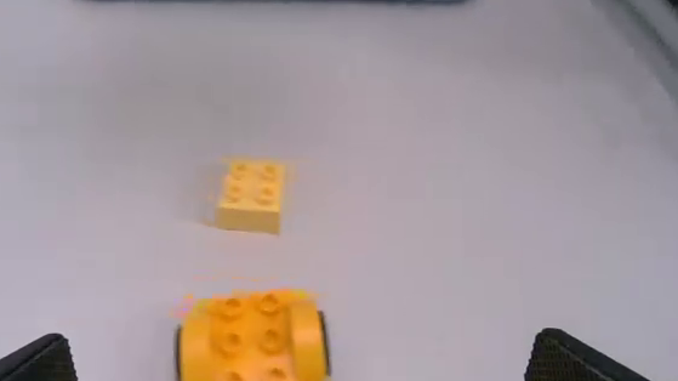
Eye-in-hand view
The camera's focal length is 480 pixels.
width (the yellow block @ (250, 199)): 3.1 cm
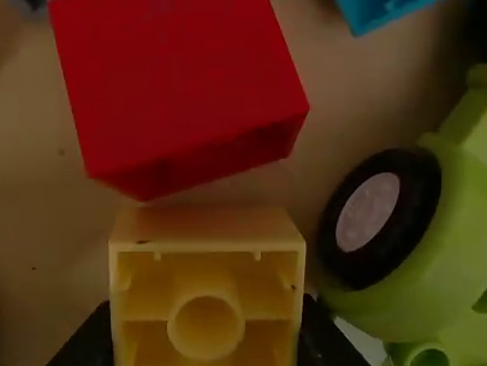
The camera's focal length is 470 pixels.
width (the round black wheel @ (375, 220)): 3.0 cm
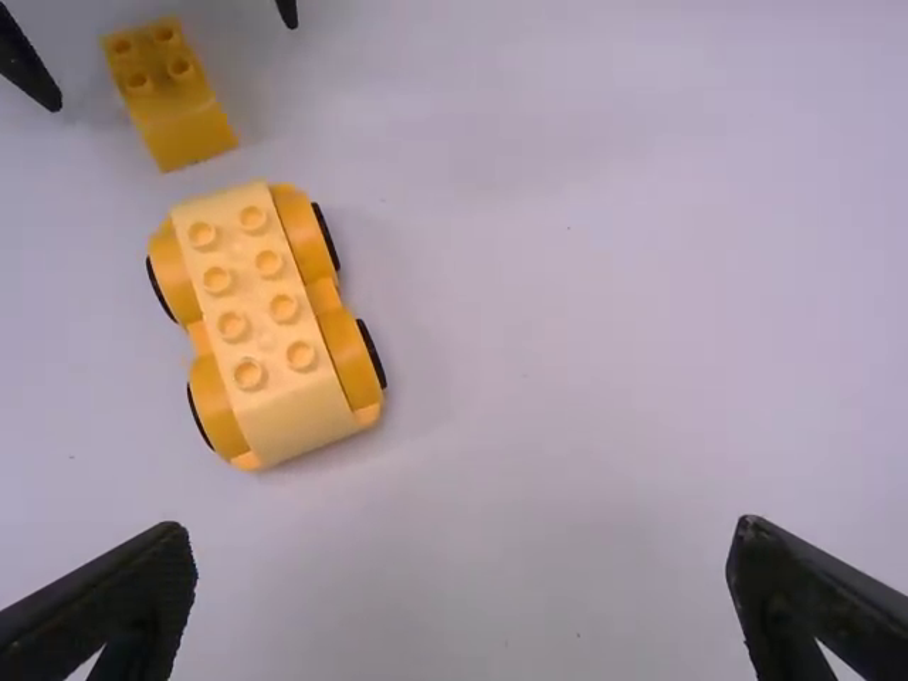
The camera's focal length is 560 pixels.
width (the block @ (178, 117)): 3.1 cm
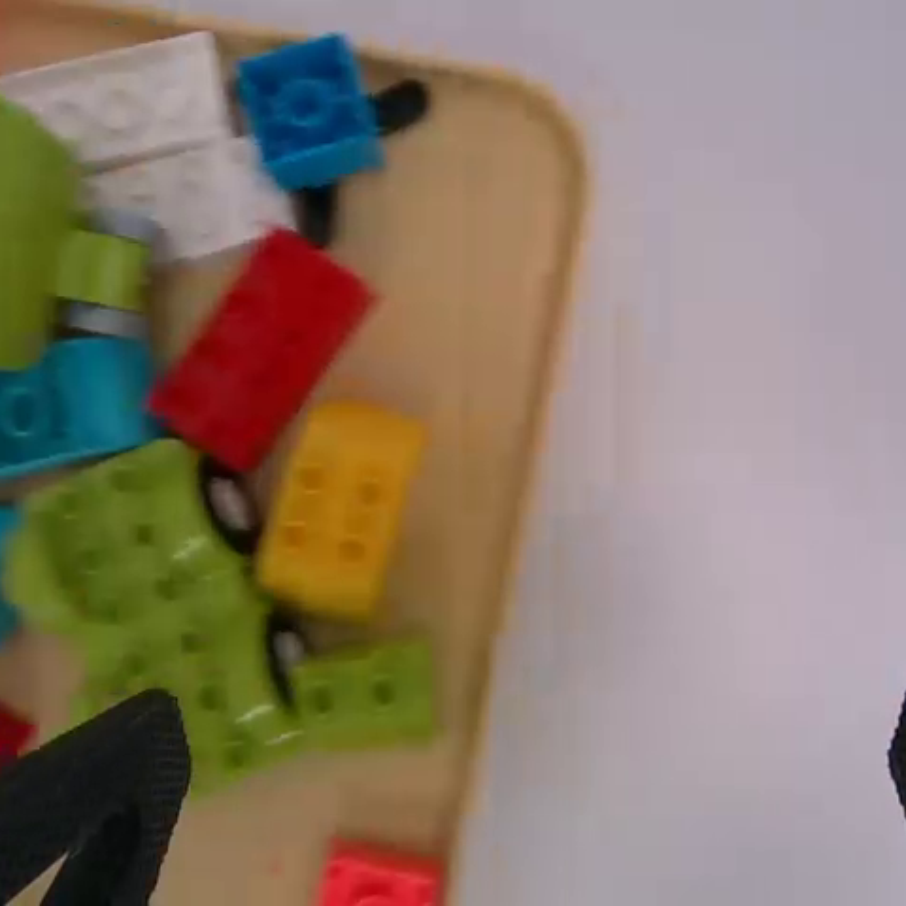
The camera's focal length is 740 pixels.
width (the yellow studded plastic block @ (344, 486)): 3.5 cm
